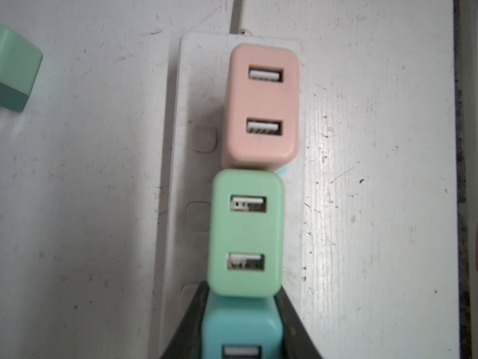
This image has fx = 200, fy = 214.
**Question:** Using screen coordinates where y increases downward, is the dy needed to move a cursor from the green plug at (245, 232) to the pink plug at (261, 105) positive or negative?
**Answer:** Negative

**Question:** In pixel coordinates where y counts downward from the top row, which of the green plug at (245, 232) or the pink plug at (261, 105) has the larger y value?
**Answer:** The green plug

